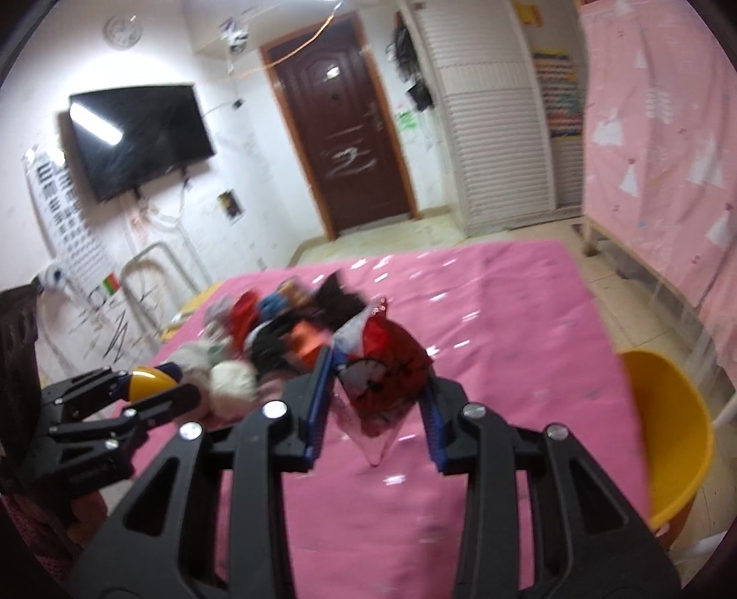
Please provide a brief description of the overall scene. A gripper holds a shiny, crinkled packet above a covered table in an indoor room, with a pile of assorted soft items lying on the table. Another gripper is visible on the left. A wall-mounted television, a clock, a closed door and a patterned curtain can be seen in the surroundings.
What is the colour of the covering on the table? Pink
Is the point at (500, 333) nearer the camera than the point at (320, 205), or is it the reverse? point at (500, 333)
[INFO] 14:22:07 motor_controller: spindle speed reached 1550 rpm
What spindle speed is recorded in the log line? The recorded spindle speed is 1550 rpm.
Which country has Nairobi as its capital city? Kenya
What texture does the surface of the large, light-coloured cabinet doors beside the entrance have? Horizontal slats
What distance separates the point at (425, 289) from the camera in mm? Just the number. 305
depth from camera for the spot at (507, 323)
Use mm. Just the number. 226
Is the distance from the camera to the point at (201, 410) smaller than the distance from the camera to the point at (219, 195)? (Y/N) Y
